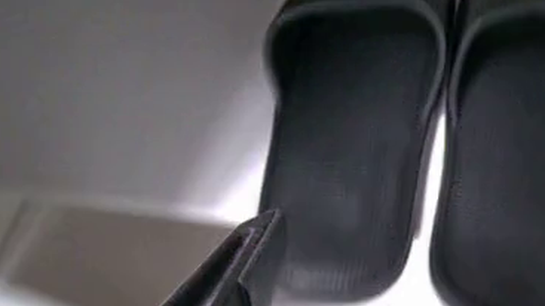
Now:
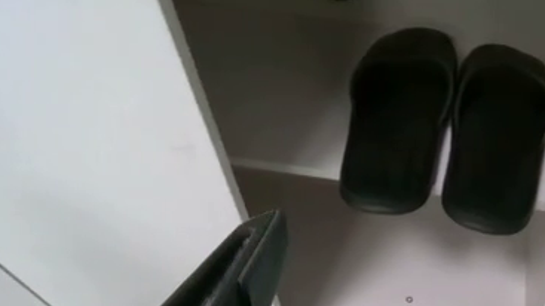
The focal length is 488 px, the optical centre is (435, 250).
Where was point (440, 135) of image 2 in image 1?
[425, 138]
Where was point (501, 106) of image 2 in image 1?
[533, 86]
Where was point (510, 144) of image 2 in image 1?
out of view
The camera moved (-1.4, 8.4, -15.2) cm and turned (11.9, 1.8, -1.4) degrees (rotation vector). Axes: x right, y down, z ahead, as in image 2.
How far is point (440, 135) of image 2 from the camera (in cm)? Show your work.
Same point in image 1: (425, 138)
Lens distortion: small
With the camera's turn undone = (425, 138) rotated by (-11.9, -1.8, 1.4) degrees = (411, 241)
Parallax in y = 241 - 135 = 106 px
Pixels from centre = 241 - 250 = -9 px
Depth = (focal length × move down - pixels from centre × move ahead) / parallax = (488 × 8.4 - (-9) × (-15.2)) / 106 = (4099.2 - 136.8) / 106 = 3962.4 / 106 = 37.4 cm
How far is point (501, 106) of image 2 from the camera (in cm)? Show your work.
Same point in image 1: (533, 86)
Lens distortion: small
With the camera's turn undone = (533, 86) rotated by (-11.9, -1.8, 1.4) degrees = (516, 196)
Parallax in y = 196 - 106 = 90 px
Pixels from centre = 196 - 250 = -54 px
Depth = (focal length × move down - pixels from centre × move ahead) / parallax = (488 × 8.4 - (-54) × (-15.2)) / 90 = (4099.2 - 820.8) / 90 = 3278.4 / 90 = 36.4 cm
